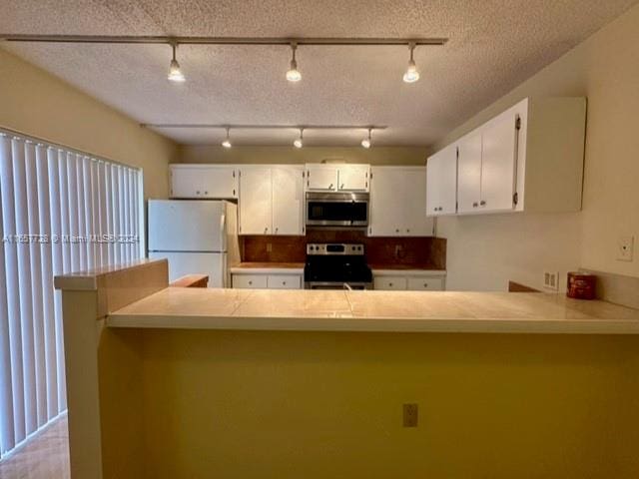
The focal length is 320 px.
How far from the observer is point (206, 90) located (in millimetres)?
2420

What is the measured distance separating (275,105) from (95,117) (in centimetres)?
146

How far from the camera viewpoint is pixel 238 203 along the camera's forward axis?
13.2 ft

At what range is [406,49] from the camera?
1.83m

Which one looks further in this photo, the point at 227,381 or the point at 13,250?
the point at 13,250

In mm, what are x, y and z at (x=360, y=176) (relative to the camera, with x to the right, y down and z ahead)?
(503, -770, 3943)

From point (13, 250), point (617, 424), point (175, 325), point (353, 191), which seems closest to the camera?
point (175, 325)

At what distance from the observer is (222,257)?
11.5 ft

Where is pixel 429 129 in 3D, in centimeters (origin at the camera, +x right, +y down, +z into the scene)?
(116, -116, 343)

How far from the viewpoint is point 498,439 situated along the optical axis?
1606 mm

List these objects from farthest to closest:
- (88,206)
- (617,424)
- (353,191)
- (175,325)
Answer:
(353,191)
(88,206)
(617,424)
(175,325)

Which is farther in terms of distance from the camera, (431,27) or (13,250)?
(13,250)

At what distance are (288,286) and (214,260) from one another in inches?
35.2

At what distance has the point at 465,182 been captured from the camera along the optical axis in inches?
97.5

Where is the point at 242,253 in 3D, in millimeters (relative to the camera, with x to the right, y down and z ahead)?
(-1029, 193, 4316)

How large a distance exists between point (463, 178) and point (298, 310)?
1.84m

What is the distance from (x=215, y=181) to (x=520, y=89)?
10.6ft

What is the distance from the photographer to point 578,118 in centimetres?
170

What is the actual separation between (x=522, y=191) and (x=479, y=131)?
2.22ft

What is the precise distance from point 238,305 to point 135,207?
2.54 meters

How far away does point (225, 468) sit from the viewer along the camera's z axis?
165cm

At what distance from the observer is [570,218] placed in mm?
1827

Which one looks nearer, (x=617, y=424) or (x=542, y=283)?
(x=617, y=424)
